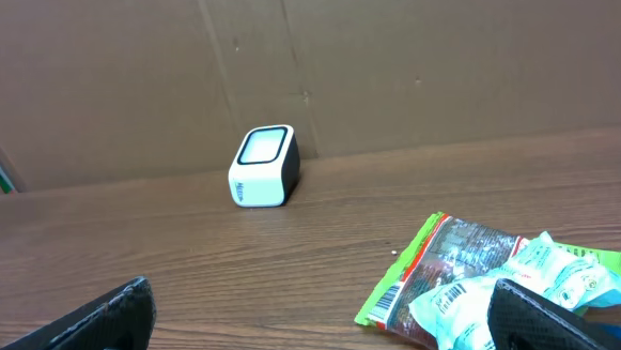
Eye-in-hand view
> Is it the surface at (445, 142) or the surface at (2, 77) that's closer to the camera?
The closer one is the surface at (445, 142).
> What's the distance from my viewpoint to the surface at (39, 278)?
It's about 49.5 cm away.
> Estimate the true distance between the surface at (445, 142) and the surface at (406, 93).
Looks like 11.4 cm.
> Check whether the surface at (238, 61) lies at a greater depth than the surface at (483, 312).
yes
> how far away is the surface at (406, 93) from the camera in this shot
It's 58.4 cm away.
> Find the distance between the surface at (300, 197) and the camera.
Approximately 54.5 cm.
